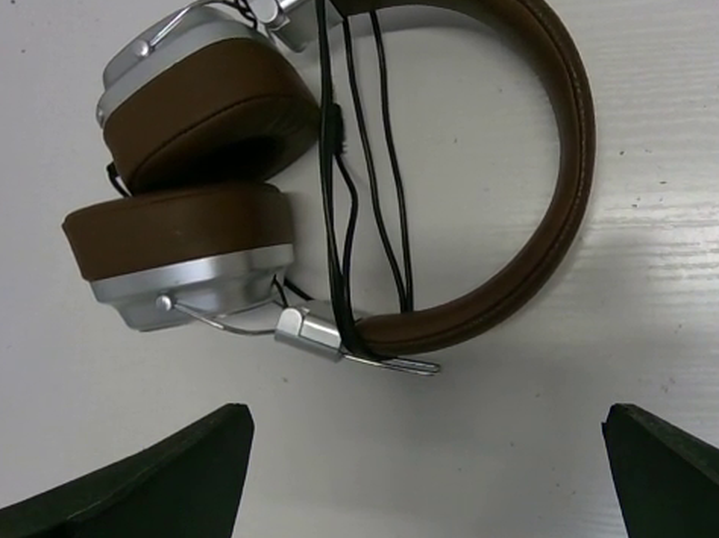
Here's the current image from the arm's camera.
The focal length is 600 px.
The headphones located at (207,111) left of the gripper?
Yep
Ignoring left-right and up-down, how far ahead of the fingers along the gripper's axis is the headphones, in metres?
0.098 m
